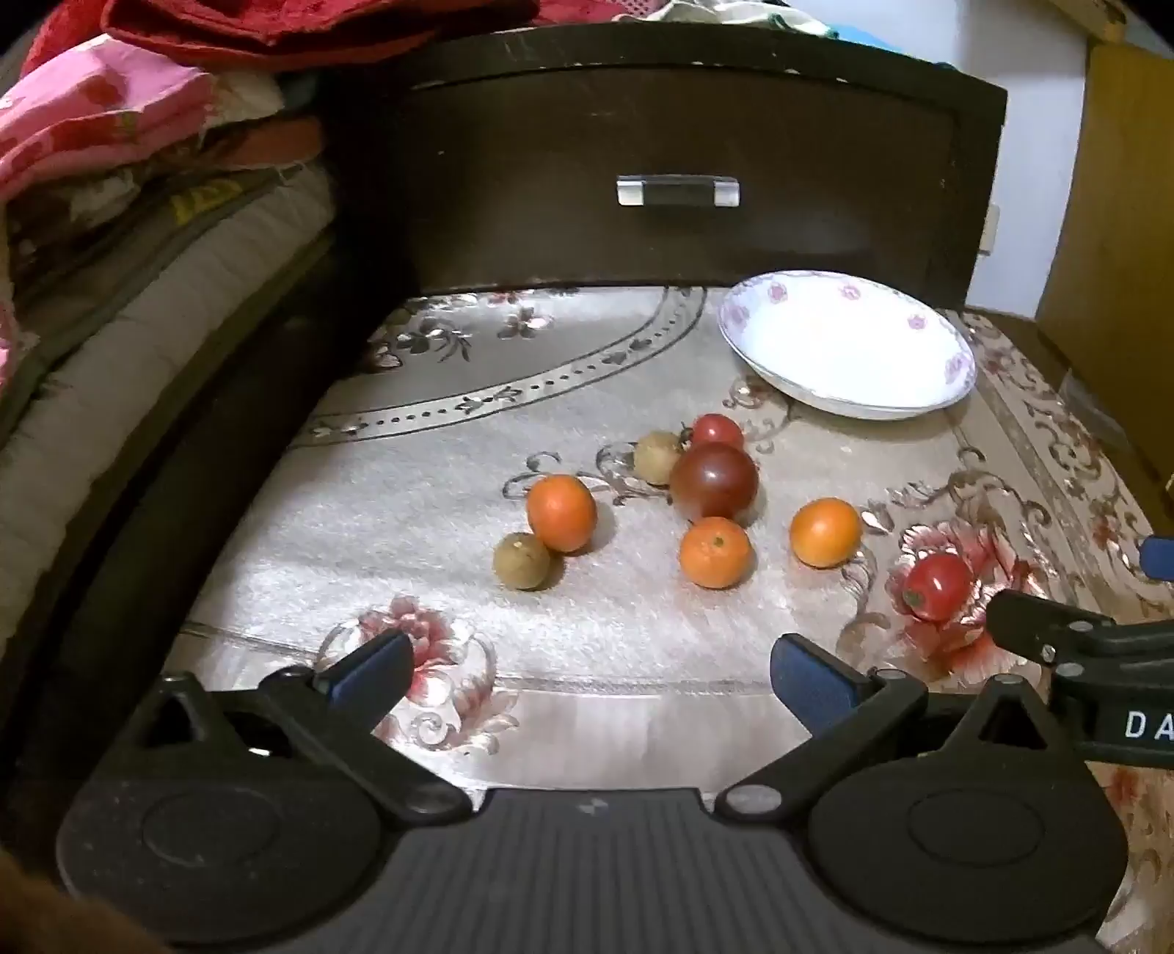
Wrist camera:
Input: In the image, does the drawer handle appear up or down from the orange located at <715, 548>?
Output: Up
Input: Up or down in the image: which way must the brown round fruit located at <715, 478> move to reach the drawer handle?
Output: Up
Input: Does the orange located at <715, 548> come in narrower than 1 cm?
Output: No
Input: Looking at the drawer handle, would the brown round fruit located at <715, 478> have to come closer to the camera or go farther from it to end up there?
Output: Farther
